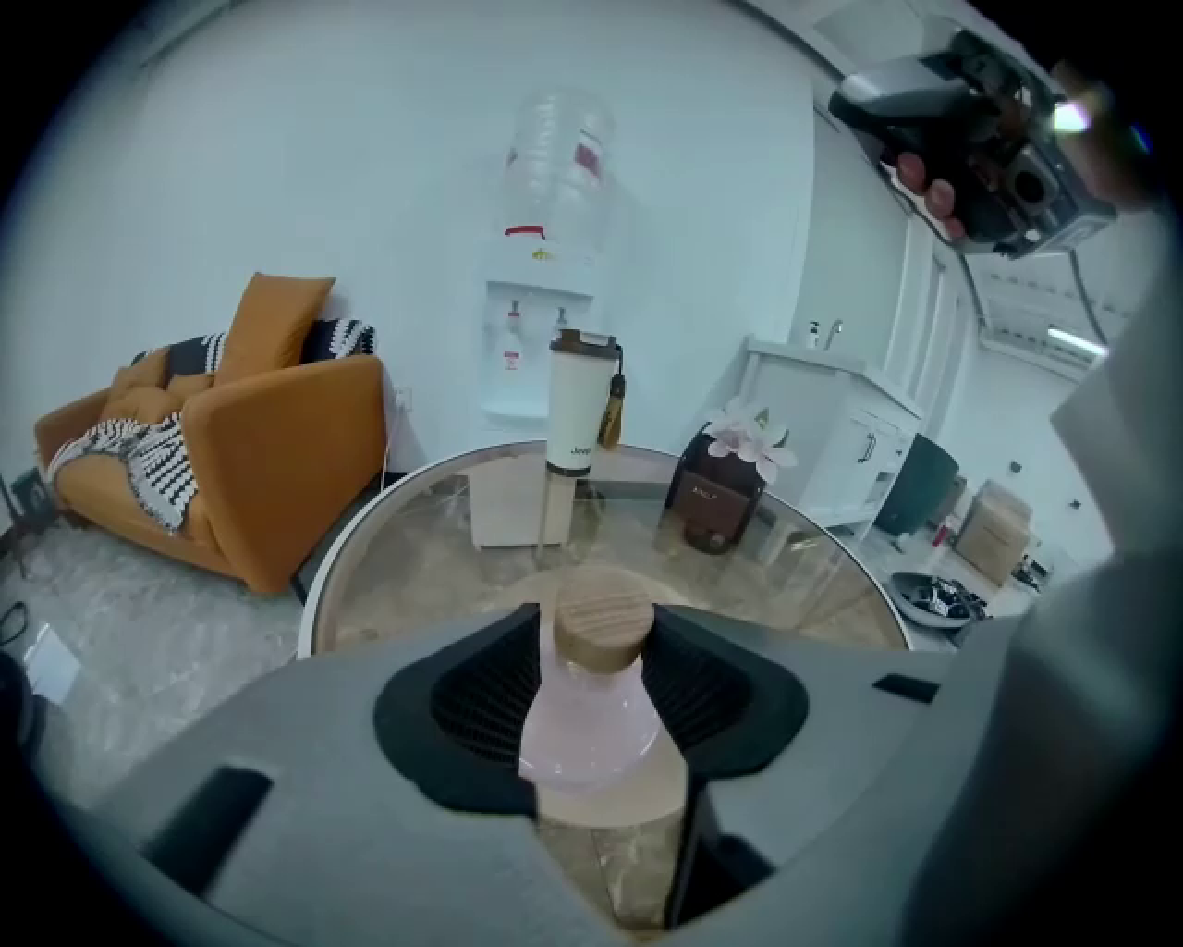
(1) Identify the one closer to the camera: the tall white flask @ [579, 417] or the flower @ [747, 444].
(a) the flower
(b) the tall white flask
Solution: a
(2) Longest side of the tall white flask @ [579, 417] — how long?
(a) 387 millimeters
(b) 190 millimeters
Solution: b
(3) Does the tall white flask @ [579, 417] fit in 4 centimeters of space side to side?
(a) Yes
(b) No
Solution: b
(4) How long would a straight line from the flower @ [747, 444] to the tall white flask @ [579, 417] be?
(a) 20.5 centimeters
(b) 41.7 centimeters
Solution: a
